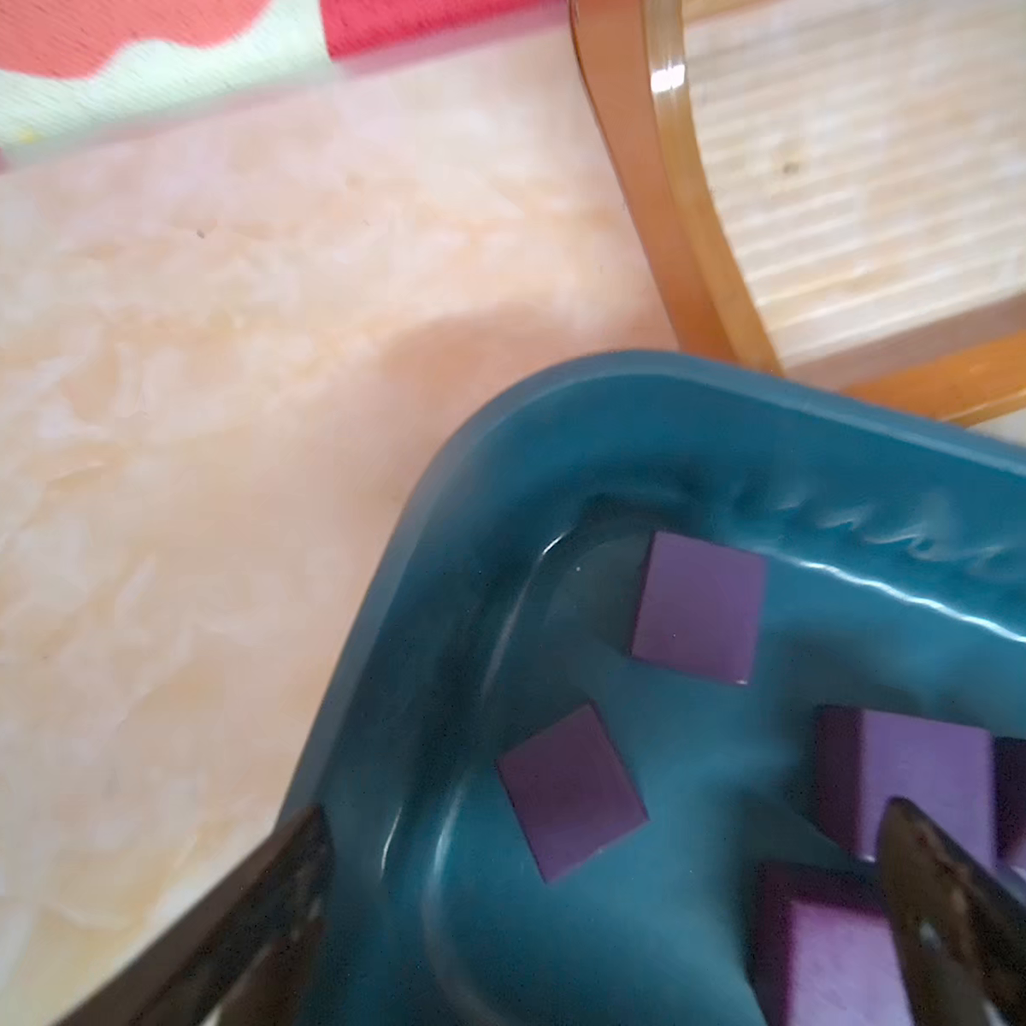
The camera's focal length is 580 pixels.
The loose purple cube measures 29 millimeters across.
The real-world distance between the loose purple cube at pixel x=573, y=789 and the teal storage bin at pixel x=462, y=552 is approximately 63 millimeters.
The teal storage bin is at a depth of 134 millimeters.
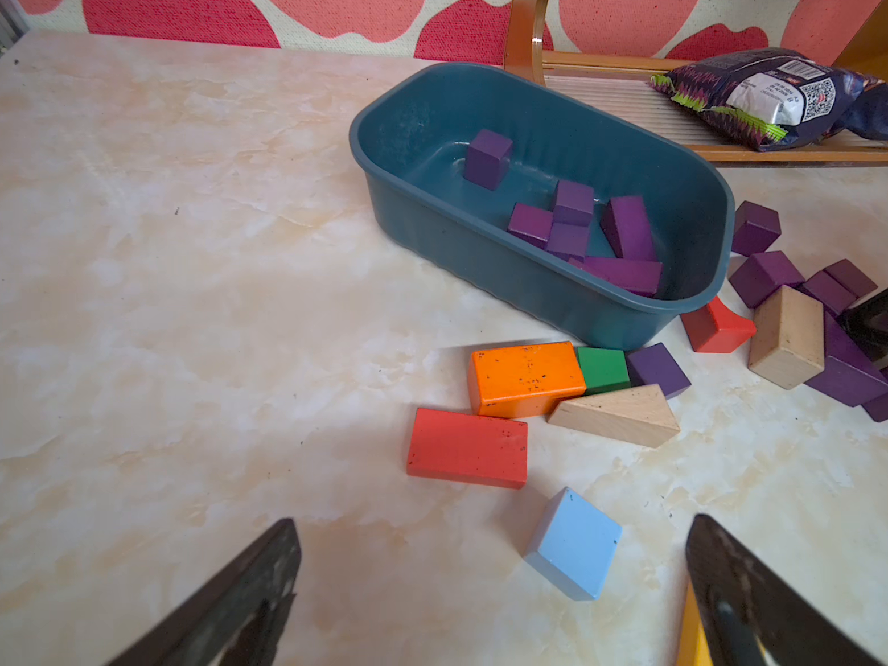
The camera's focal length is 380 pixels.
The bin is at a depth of 231 millimeters.
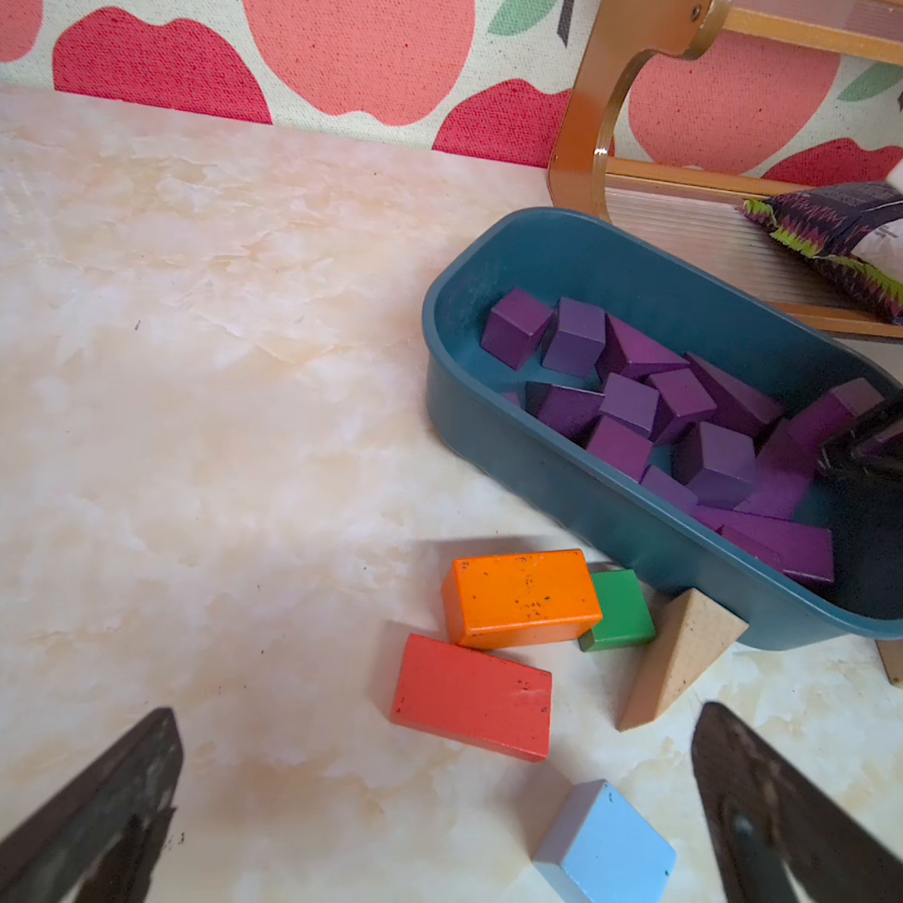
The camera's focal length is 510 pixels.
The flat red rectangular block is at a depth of 193 millimeters.
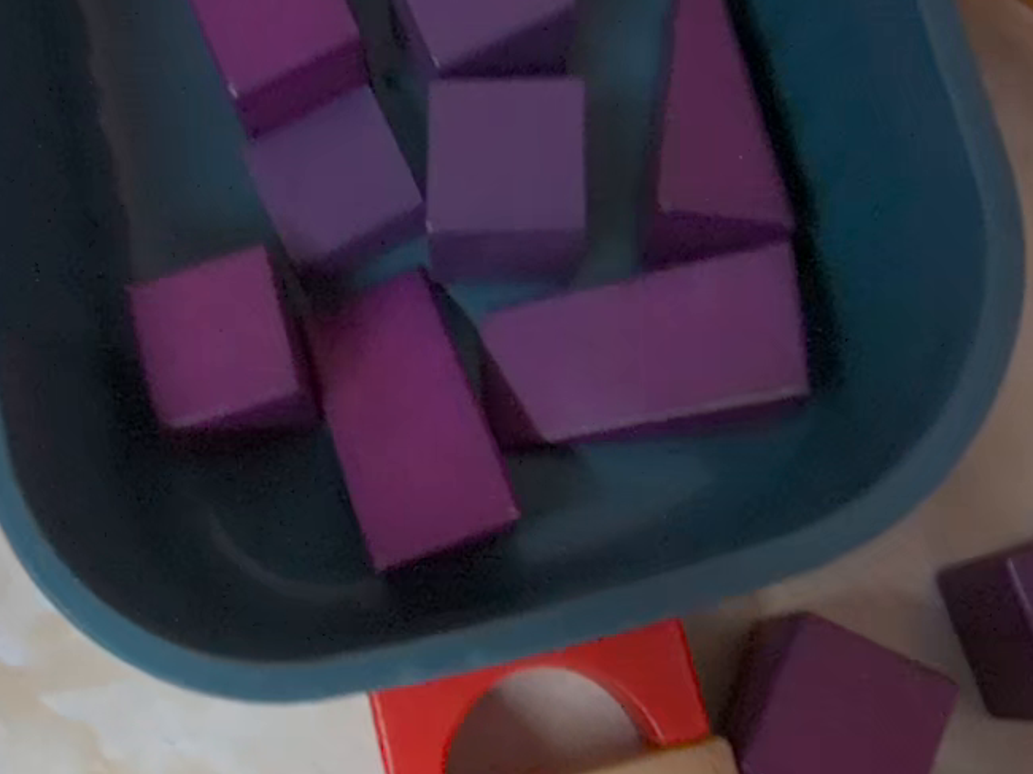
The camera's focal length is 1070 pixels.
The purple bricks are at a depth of 204 millimeters.
